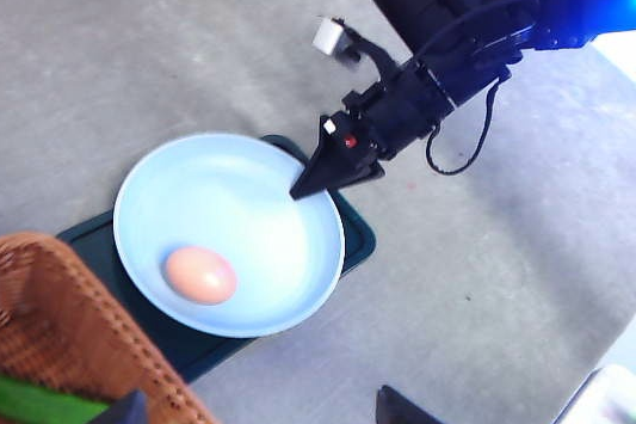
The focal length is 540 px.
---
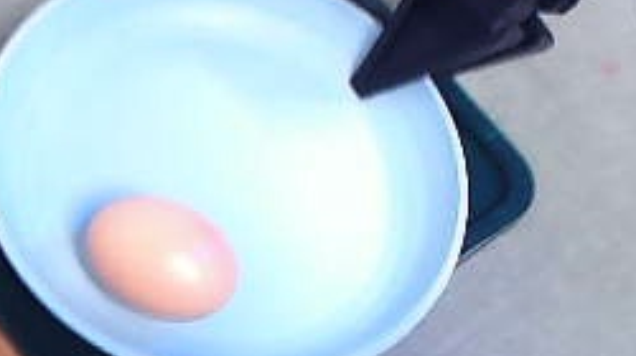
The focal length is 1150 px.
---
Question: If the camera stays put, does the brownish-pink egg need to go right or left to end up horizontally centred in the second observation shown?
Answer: Right.

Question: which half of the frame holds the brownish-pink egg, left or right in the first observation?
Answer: Left.

